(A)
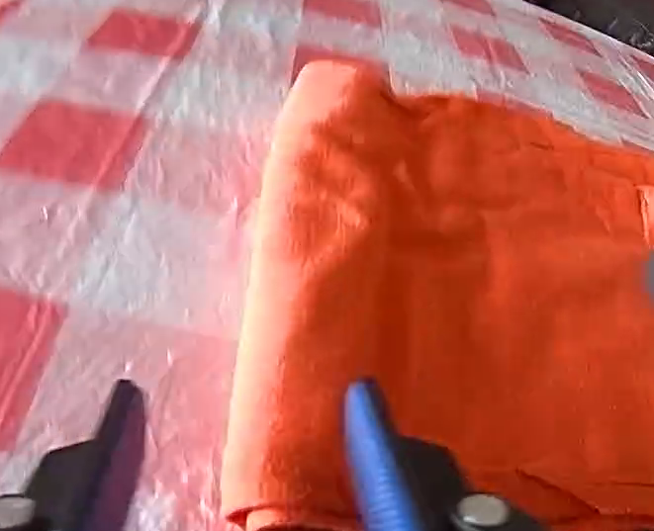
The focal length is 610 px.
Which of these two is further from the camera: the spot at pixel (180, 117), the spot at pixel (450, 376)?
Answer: The spot at pixel (180, 117)
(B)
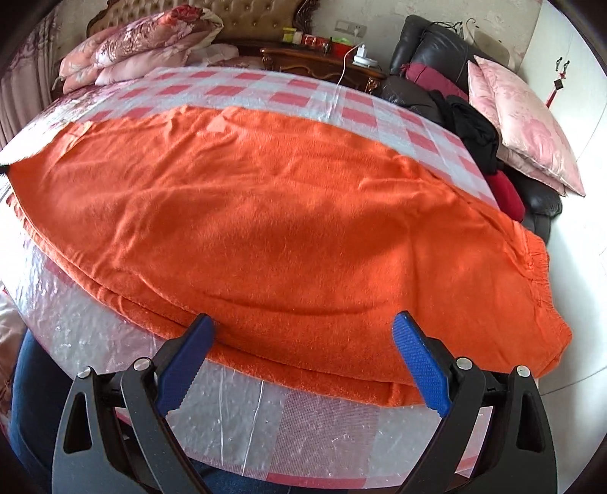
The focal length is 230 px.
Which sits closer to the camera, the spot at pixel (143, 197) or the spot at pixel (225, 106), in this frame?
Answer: The spot at pixel (143, 197)
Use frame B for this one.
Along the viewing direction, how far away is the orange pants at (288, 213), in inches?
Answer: Approx. 6.0 in
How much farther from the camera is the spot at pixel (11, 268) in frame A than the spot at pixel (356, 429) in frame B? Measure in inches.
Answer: 3.2 in
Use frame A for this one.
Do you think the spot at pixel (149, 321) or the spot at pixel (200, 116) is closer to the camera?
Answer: The spot at pixel (149, 321)
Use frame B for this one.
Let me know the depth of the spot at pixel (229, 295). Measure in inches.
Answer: Approx. 5.0 in
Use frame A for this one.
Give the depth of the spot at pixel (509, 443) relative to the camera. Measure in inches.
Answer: Approx. 7.1 in
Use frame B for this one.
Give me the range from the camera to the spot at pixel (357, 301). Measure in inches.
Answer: Approx. 5.4 in
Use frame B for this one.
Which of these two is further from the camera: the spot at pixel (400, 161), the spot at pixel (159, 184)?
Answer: The spot at pixel (400, 161)
